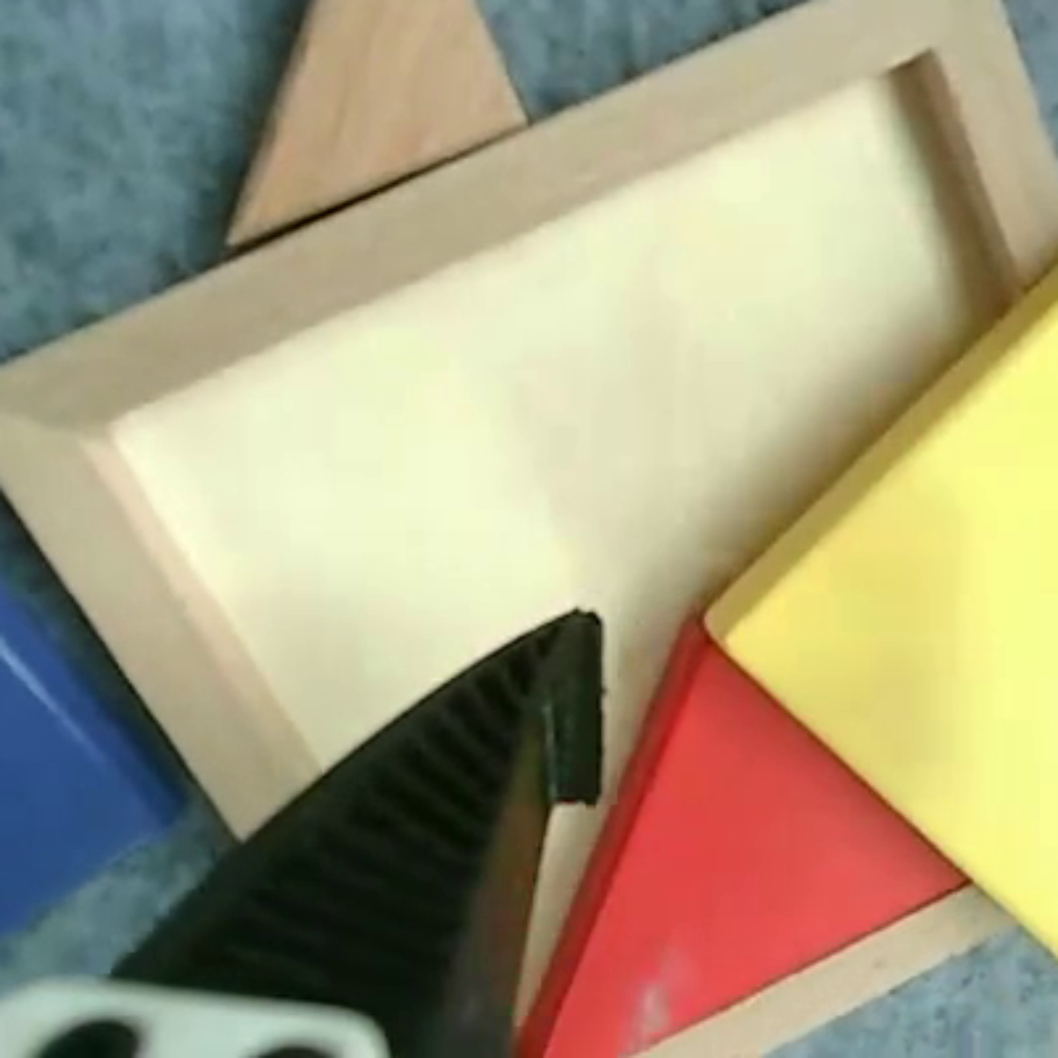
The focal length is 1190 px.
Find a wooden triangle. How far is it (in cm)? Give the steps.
Position in the image: (391, 88)
Opposite edges: (305, 25), (518, 103)
Size in pixels = √((518 − 305)² + (103 − 25)²) = 227 px
Real size ≈ 2.2 cm
Distance from the camera = focal length × real size ÷ size in pixels = 1190 × 2.2 ÷ 227 = 11.5 cm
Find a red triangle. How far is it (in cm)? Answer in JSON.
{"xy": [750, 858], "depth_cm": 15.0}
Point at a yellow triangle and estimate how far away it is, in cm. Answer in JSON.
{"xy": [927, 621], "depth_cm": 14.3}
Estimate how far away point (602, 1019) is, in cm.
15.1
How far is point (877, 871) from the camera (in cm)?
15.4
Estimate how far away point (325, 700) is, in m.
0.142
